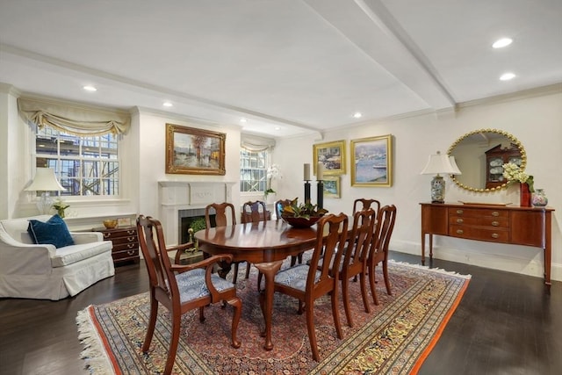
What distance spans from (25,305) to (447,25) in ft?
15.1

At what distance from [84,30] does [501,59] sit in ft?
12.7

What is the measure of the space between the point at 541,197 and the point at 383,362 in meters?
3.11

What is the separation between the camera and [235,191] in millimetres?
5637

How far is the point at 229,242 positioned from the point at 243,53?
5.86 feet

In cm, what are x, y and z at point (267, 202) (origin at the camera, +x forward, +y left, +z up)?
(676, 34, -38)

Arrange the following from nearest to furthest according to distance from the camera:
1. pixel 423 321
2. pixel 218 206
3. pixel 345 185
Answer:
pixel 423 321 → pixel 218 206 → pixel 345 185

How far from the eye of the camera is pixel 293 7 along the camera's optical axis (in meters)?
1.91

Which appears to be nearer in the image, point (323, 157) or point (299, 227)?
point (299, 227)

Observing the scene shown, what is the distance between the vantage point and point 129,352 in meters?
1.91

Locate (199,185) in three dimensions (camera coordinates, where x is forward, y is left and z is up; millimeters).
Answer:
(4938, 1492, 32)

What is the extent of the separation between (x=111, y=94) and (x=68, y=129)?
36.4 inches

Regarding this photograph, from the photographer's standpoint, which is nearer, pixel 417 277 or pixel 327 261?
pixel 327 261

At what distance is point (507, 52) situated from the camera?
2553mm

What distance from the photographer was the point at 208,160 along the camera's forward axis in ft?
17.1

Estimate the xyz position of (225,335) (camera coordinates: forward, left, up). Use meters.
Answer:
(2.13, 0.44, -1.17)

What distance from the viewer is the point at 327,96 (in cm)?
382

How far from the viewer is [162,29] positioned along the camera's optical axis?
218cm

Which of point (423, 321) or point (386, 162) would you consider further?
point (386, 162)

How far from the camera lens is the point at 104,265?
3.42 metres

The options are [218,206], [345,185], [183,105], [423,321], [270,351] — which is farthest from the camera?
[345,185]

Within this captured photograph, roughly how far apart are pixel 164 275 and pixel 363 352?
1487 mm

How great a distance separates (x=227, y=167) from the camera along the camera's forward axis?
5.50 meters
